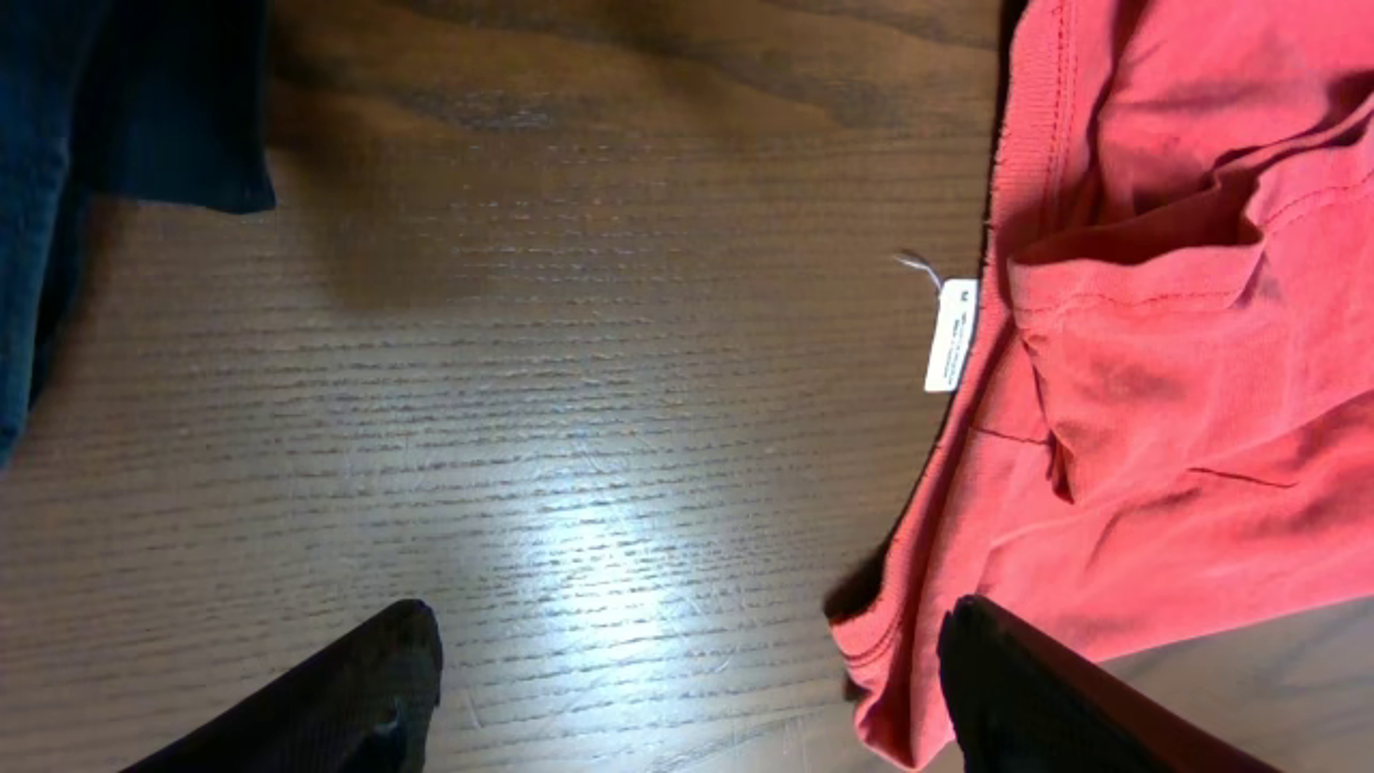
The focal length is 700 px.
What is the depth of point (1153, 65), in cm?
18.2
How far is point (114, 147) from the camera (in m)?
0.106
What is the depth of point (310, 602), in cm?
17.0
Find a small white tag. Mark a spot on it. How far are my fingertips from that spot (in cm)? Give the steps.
Where the fingertips would meet: at (685, 634), depth ~ 9.5 cm
Small white tag: at (956, 318), depth ~ 19.4 cm
Forward = object depth - fingertip depth = 19.4 - 9.5 = 9.9 cm
Right of the fingertips ~ 7.4 cm
Down from the fingertips ~ -5.3 cm
Distance = sqrt(forward**2 + right**2 + down**2) = sqrt(9.9**2 + 7.4**2 + (-5.3)**2) = 13.4 cm
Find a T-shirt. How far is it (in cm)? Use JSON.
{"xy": [1143, 501], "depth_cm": 23.6}
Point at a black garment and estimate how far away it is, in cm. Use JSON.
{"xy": [132, 74], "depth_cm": 10.1}
